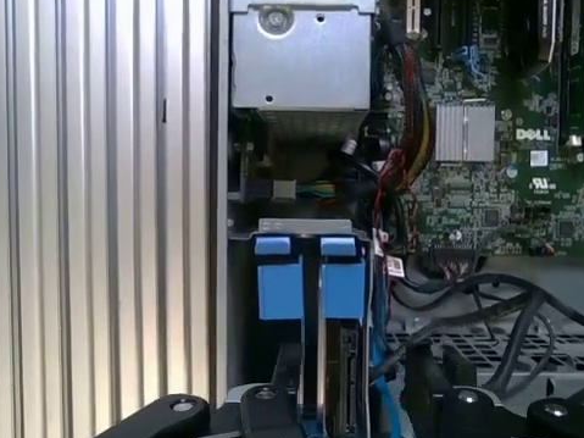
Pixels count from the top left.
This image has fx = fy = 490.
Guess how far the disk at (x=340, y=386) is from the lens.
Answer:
I'd say 237 millimeters.
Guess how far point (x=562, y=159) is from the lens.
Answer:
I'd say 355 millimeters.
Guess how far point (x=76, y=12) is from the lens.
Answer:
I'd say 378 millimeters.
